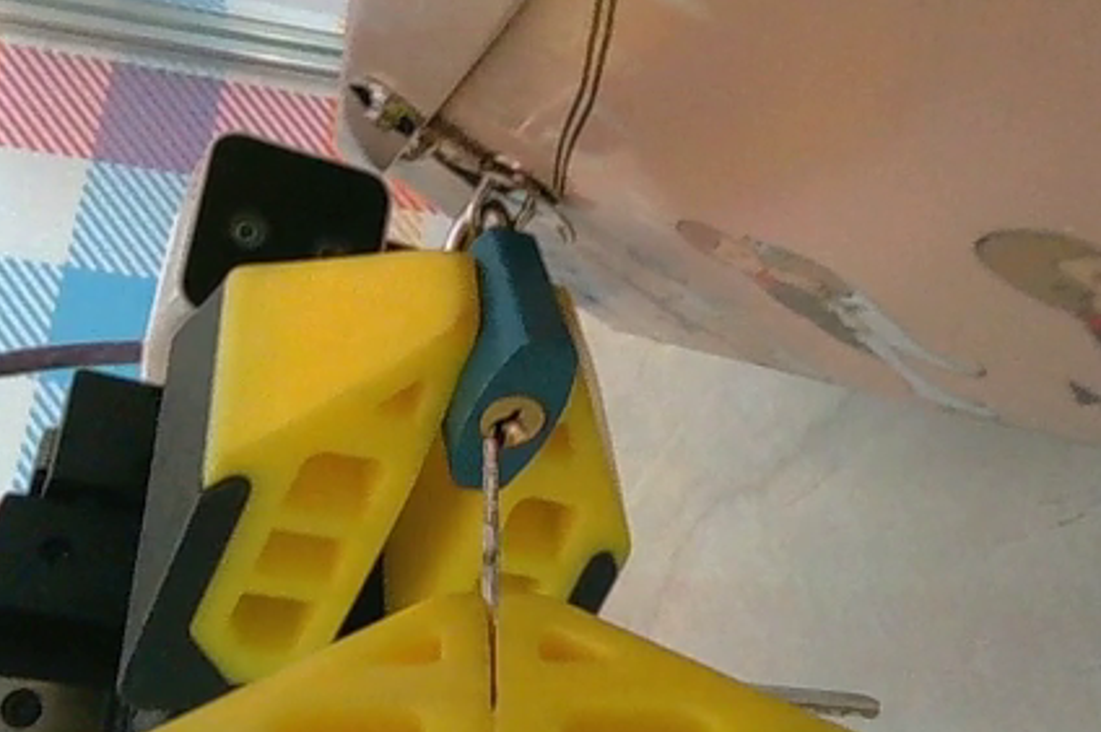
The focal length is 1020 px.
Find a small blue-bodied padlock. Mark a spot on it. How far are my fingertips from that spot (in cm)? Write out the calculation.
Where the fingertips would meet: at (492, 650), depth ≈ 9.3 cm
Small blue-bodied padlock: at (515, 385), depth ≈ 11.7 cm
Forward = object depth − fingertip depth = 11.7 − 9.3 = 2.4 cm
Right of the fingertips ≈ 0.3 cm
Down from the fingertips ≈ -2.1 cm
Total distance = √(forward² + right² + down²) = √(2.4² + 0.3² + (-2.1)²) = 3.2 cm
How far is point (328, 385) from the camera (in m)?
0.12
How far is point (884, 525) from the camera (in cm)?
26.1
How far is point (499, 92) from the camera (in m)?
0.11
